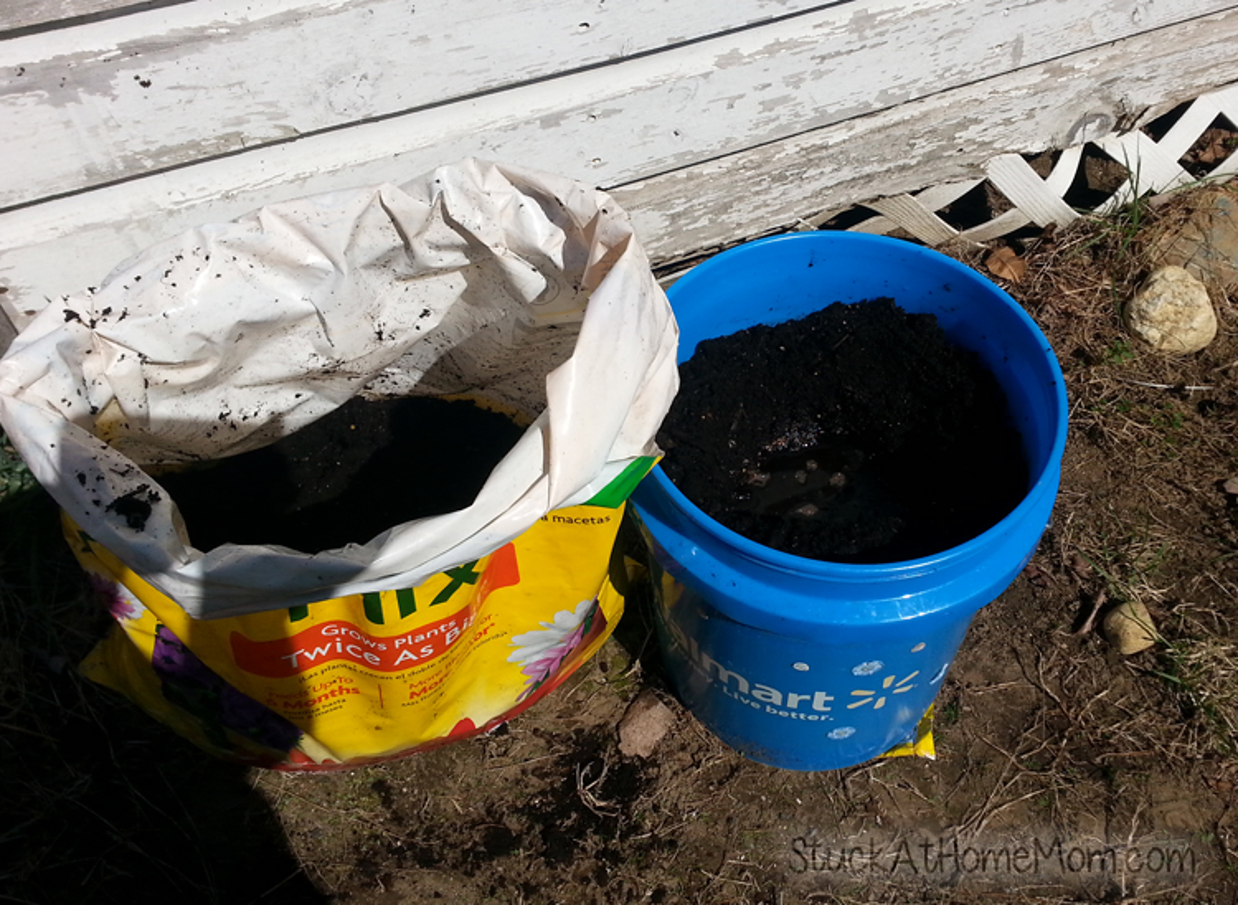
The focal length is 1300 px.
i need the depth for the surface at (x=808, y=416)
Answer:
I'd say 42.3in.
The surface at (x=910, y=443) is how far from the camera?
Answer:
Roughly 41.0in from the viewpoint.
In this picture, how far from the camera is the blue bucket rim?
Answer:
Roughly 32.8in.
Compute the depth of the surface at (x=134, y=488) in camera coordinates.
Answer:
Looks like 31.5in.
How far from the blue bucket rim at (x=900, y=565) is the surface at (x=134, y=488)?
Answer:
It comes to 19.0in.
